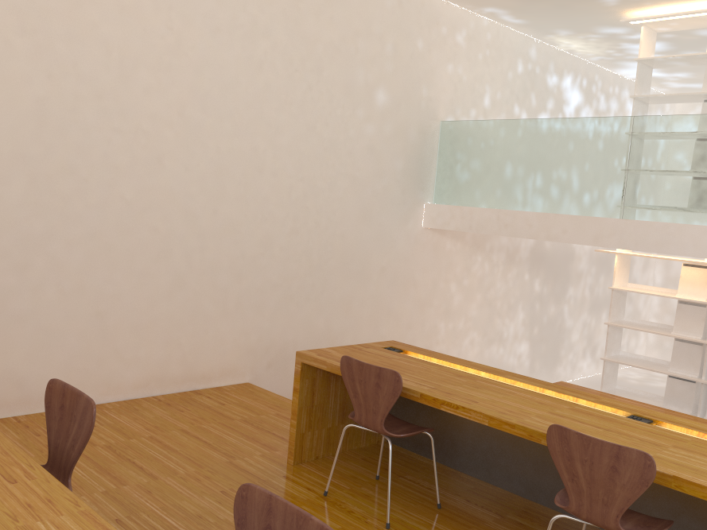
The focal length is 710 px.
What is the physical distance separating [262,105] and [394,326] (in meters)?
2.39

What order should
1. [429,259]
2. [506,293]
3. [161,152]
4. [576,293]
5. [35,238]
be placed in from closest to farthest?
[35,238] < [161,152] < [429,259] < [506,293] < [576,293]

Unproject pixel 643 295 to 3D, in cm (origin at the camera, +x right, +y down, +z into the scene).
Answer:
(418, 45, 1013)

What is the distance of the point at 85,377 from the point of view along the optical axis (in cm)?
441

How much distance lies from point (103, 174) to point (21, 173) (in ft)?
1.58

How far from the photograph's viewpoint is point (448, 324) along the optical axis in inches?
274

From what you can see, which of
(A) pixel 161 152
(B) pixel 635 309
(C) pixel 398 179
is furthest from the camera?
(B) pixel 635 309

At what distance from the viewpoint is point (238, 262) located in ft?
16.8

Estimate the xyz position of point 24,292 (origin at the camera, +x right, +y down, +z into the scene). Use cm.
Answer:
(-190, 16, 409)

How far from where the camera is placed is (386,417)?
316 centimetres

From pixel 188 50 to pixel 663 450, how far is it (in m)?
3.67

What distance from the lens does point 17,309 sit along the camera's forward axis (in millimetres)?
4078

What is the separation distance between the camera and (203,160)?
4807 mm

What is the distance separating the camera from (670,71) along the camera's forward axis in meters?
8.42

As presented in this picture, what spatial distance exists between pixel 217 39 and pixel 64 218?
1.59 metres

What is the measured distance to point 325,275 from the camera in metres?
5.73

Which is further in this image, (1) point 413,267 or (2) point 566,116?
(2) point 566,116

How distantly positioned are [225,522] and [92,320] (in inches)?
74.5

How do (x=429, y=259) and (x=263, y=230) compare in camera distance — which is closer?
(x=263, y=230)

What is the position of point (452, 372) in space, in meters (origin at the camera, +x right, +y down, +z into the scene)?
(0.49, 0.54, 3.54)

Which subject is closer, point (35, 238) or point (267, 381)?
point (35, 238)

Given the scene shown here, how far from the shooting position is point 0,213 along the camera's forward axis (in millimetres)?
3944

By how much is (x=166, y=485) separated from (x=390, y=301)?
3.29 metres
